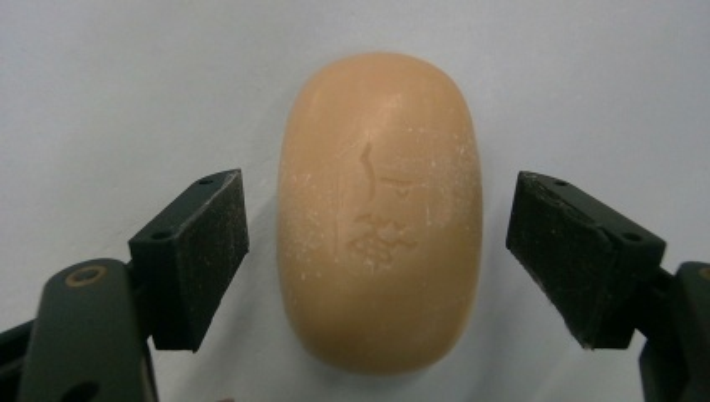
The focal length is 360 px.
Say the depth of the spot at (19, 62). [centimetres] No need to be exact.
13cm.
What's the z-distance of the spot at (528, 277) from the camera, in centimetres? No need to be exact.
12cm.
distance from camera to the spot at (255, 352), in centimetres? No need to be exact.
12cm.
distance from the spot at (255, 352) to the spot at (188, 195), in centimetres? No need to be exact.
6cm.
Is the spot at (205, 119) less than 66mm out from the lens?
Nope.
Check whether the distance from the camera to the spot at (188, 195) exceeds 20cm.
Nope.
